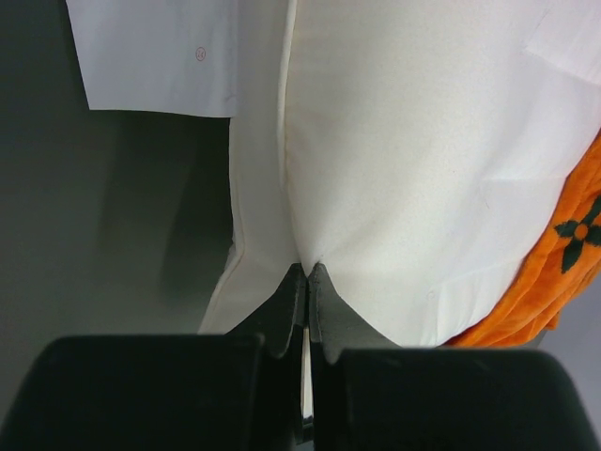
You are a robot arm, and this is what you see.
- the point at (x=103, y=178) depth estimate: 17 centimeters
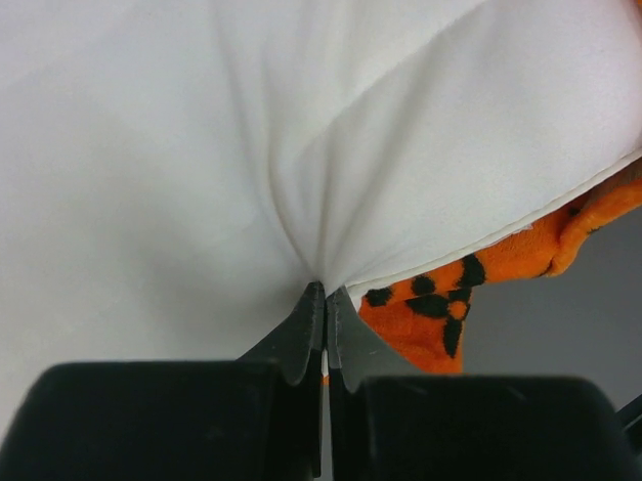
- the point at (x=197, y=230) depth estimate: 16 centimeters
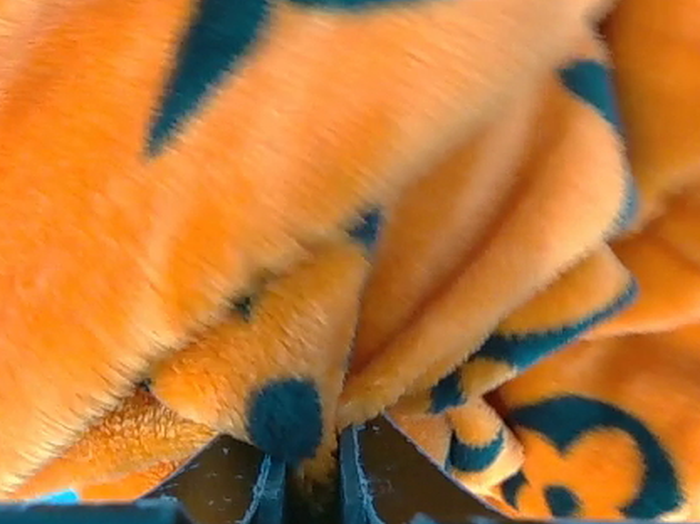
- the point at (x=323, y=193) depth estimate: 9 centimeters
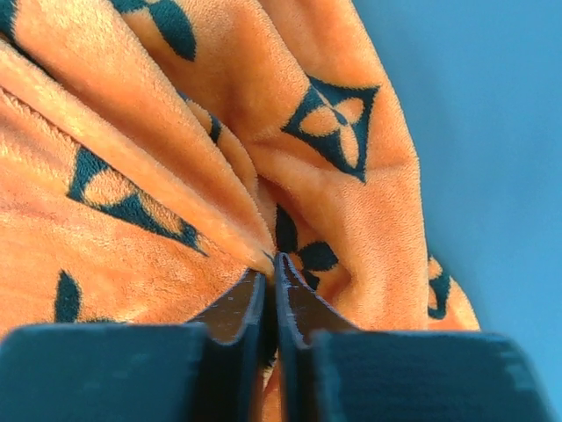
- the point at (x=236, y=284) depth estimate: 10 centimeters
